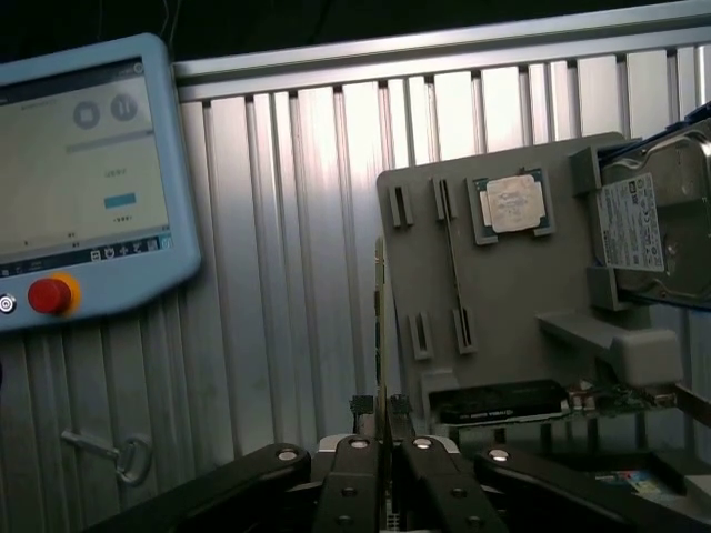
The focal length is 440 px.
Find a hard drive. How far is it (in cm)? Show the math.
Location: (656, 227)
Edge pixels: (653, 137), (653, 301)
Size in the image = 301 − 137 = 164 px
Actual size ≈ 10.7 cm
Depth = focal length × actual size ÷ size in the image = 440 × 10.7 ÷ 164 = 28.7 cm
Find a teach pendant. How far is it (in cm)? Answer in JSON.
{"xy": [77, 189], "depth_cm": 37.4}
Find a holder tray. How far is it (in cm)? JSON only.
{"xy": [501, 323], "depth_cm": 36.7}
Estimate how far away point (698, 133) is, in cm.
22.5
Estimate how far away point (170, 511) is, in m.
0.078
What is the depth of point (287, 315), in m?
0.391
